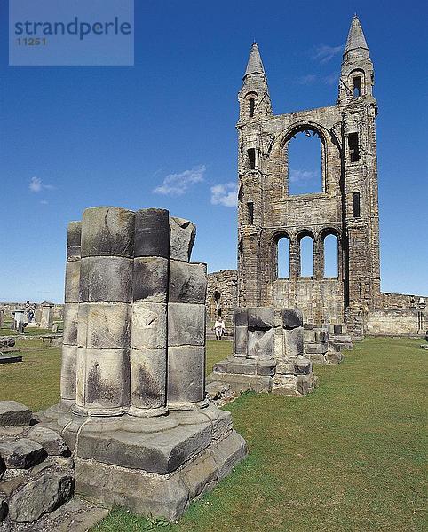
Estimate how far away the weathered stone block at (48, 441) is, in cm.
373.4
